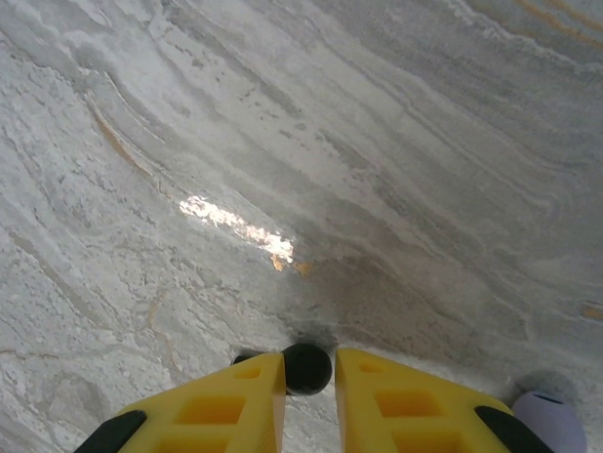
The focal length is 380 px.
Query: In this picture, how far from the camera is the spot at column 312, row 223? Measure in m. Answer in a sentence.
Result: Its depth is about 0.097m.
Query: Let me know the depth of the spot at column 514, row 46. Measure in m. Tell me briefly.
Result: Close to 0.073m.
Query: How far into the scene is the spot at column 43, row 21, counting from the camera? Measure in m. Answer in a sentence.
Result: That's 0.102m.
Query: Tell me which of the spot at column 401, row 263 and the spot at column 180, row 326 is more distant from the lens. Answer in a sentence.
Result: It's the spot at column 180, row 326.
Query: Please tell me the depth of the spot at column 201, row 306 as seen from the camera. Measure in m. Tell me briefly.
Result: Roughly 0.116m.
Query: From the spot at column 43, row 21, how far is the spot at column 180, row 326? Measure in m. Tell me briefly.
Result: About 0.094m.
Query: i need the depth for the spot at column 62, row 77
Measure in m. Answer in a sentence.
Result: The depth is 0.105m.
